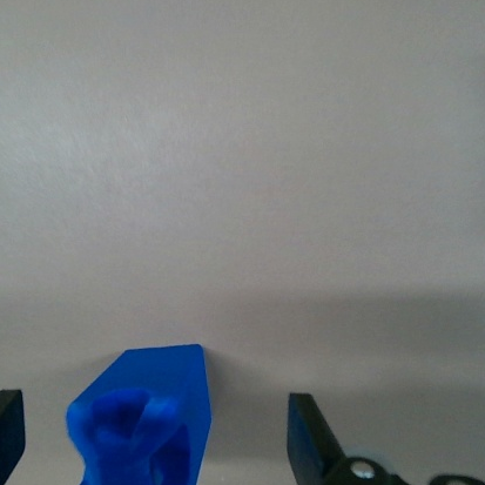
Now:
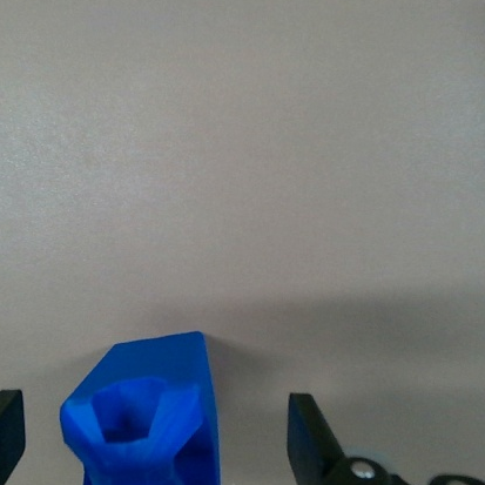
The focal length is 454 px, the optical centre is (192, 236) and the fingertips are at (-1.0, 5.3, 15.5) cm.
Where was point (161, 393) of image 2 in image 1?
[146, 404]
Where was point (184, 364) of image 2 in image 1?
[177, 377]
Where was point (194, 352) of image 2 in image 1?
[189, 365]
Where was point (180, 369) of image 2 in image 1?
[172, 381]
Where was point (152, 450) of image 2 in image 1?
[133, 451]
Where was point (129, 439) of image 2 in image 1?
[119, 441]
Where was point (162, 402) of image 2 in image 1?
[146, 412]
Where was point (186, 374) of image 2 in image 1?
[173, 386]
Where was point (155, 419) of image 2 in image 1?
[138, 425]
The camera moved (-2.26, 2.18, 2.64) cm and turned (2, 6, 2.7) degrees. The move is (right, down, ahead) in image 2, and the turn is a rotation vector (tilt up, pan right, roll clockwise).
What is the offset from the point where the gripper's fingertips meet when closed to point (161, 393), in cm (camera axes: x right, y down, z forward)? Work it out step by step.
Match in image 1: (146, 404)
Lens distortion: small
Without the rotation = (146, 404) rotated by (-2, -6, -2.7) degrees = (105, 428)
Shift in x = 105 − 161 = -56 px
Pixels from centre = 105 − 192 = -87 px
Depth = (focal length × move right − pixels from centre × move ahead) / shift = (454 × (-2.26) − (-87) × 2.64) / (-56) = (-1026.04 − (-229.68)) / (-56) = -796.36 / (-56) = 14.2 cm
Right of the camera = (x − centre x) × depth / focal length = (161 − 192) × 14.2 / 454 = -1.0 cm
Down from the camera = (y − centre y) × depth / focal length = (393 − 236) × 14.2 / 454 = 4.9 cm
Offset = (right, down, depth) − fingertips = (-1.0, 4.9, 14.2) − (-1.0, 5.3, 15.5) = (0.0, -0.4, -1.3) cm
Between the fingers? yes
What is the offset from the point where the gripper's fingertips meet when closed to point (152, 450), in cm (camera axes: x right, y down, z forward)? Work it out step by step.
Match in image 1: (133, 451)
Lens distortion: small
Without the rotation = (133, 451) rotated by (-2, -6, -2.7) degrees = (93, 479)
Shift in x = 93 − 152 = -59 px
Pixels from centre = 93 − 192 = -99 px
Depth = (focal length × move right − pixels from centre × move ahead) / shift = (454 × (-2.26) − (-99) × 2.64) / (-59) = (-1026.04 − (-261.36)) / (-59) = -764.68 / (-59) = 13.0 cm
Right of the camera = (x − centre x) × depth / focal length = (152 − 192) × 13.0 / 454 = -1.1 cm
Down from the camera = (y − centre y) × depth / focal length = (450 − 236) × 13.0 / 454 = 6.1 cm
Offset = (right, down, depth) − fingertips = (-1.1, 6.1, 13.0) − (-1.0, 5.3, 15.5) = (-0.1, 0.8, -2.5) cm
Between the fingers? maybe
